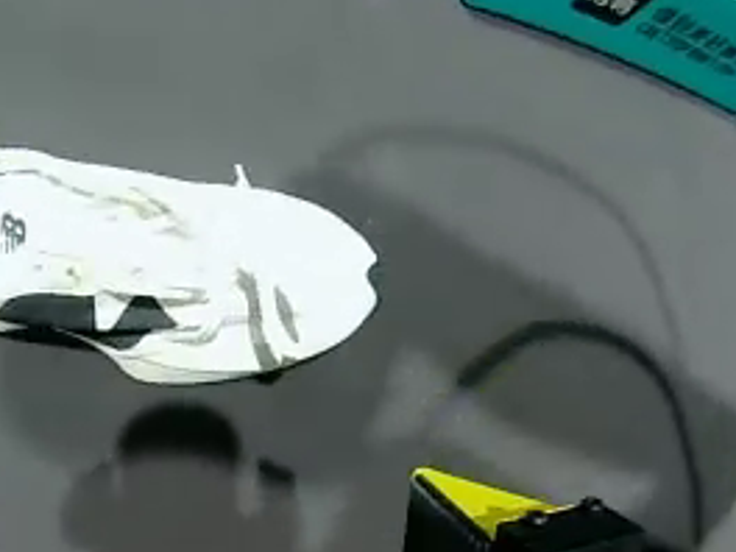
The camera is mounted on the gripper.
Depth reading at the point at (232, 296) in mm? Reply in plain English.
In this image, the depth of the point at (232, 296) is roughly 276 millimetres.
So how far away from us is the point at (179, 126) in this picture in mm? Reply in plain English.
The distance between the lens and the point at (179, 126) is 354 millimetres.
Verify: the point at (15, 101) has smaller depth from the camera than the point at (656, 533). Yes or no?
yes
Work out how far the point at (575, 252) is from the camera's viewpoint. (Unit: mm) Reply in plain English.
The camera's distance to the point at (575, 252) comes out to 437 millimetres.
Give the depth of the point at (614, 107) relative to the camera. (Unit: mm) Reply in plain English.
The distance between the lens and the point at (614, 107) is 483 millimetres.
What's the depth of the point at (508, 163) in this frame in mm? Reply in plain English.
In this image, the depth of the point at (508, 163) is roughly 430 millimetres.
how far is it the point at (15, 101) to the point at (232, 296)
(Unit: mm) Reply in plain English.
Going straight from the point at (15, 101) to the point at (232, 296) covers 207 millimetres.
